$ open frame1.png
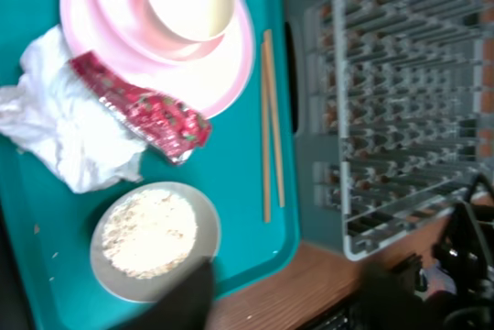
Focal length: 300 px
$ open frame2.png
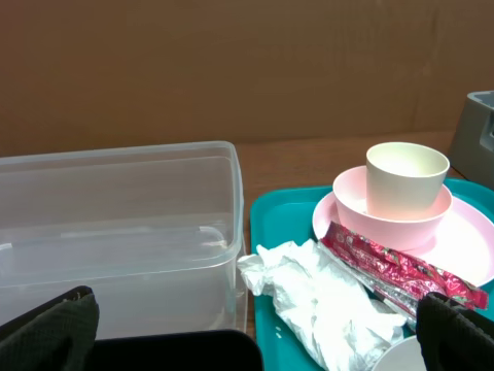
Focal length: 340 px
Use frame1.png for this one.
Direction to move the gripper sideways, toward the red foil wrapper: left.
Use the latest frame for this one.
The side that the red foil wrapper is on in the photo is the right.
